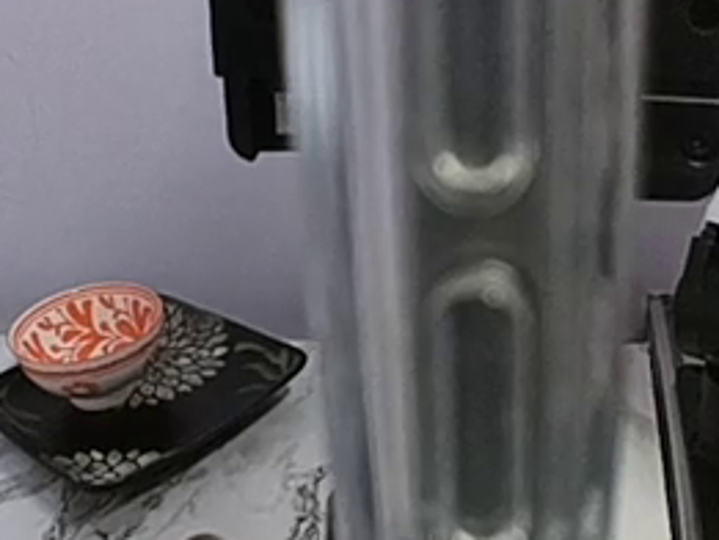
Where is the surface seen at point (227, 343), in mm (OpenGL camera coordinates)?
(-99, -54, -691)

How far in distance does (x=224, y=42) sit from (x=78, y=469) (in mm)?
449

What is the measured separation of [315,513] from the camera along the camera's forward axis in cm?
53.4

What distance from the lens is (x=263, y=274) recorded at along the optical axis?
2.624 feet

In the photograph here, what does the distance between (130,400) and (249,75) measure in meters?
0.51

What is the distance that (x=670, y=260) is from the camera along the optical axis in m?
0.71

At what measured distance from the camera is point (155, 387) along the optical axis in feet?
2.18

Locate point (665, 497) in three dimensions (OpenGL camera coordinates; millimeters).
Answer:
(176, -133, -509)

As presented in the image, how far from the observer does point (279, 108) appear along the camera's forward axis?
18.0cm

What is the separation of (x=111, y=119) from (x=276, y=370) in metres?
0.28

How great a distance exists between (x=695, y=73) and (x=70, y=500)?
1.670 feet

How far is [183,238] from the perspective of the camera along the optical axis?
802 mm

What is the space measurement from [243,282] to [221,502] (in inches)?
11.31

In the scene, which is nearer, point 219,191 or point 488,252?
point 488,252

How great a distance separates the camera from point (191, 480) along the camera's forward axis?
22.64 inches

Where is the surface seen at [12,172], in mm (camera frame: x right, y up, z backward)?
(-320, 89, -815)

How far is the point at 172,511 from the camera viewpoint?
54.8 cm

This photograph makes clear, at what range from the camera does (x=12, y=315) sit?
0.88m

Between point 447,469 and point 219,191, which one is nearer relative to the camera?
point 447,469

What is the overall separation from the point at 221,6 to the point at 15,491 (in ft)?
1.61
